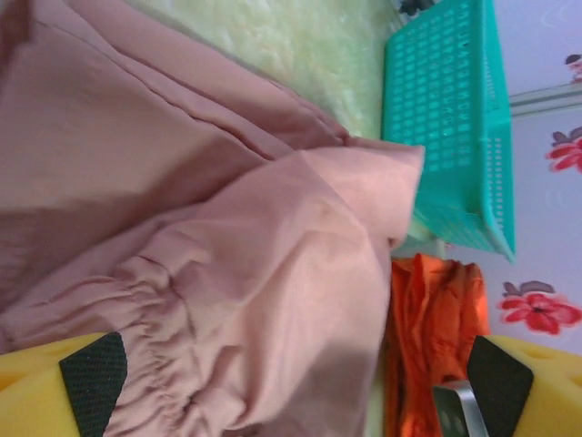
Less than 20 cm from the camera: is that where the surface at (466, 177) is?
no
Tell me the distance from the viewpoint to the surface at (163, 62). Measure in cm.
That's 16.5 cm.
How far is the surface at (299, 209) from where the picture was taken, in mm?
The camera is 169 mm from the surface at (299, 209).
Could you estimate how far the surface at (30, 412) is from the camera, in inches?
2.5 in or so.
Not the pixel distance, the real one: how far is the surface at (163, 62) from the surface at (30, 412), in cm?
~14.8 cm
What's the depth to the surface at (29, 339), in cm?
Maybe 10.9 cm.
